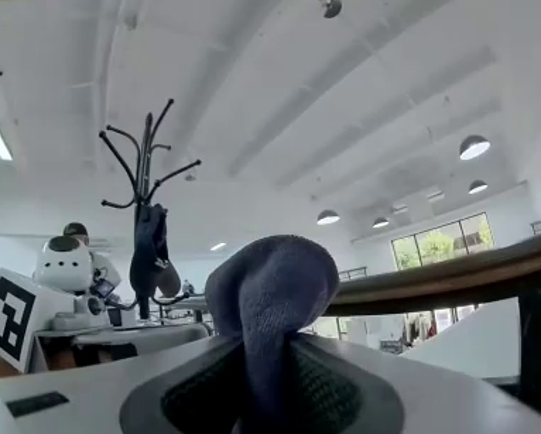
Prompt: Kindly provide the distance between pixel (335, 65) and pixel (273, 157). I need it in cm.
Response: 265.5 centimetres

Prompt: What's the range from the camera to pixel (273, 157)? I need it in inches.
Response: 215.0 inches

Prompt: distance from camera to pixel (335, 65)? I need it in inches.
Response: 130.5 inches

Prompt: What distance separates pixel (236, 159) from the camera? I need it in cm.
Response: 535.4 centimetres

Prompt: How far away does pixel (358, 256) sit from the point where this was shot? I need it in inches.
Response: 300.6 inches

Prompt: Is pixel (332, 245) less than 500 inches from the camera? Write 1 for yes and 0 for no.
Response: 1

